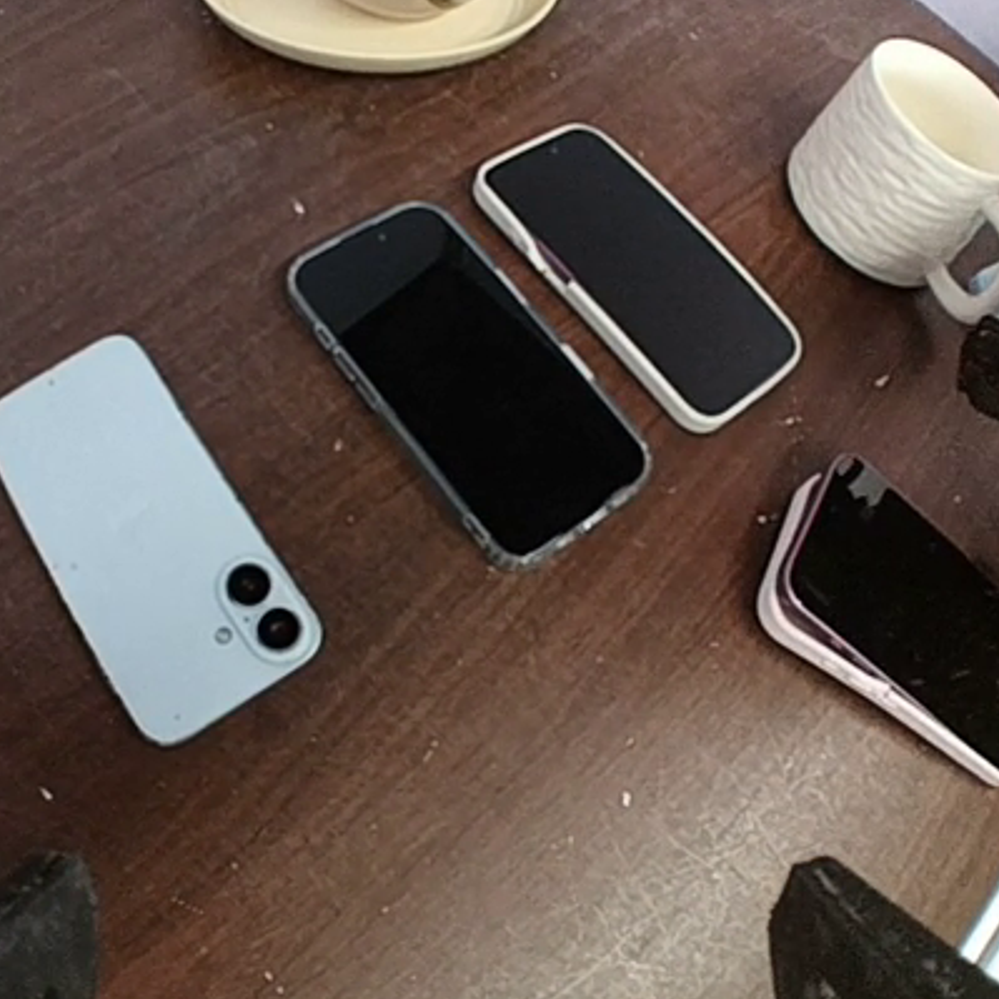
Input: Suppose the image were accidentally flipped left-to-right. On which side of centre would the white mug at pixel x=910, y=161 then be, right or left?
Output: Left
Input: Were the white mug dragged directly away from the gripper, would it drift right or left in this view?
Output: Right
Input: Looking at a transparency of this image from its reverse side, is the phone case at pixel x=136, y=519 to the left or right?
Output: Right
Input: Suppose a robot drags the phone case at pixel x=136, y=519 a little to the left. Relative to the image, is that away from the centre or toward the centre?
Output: Away from the centre
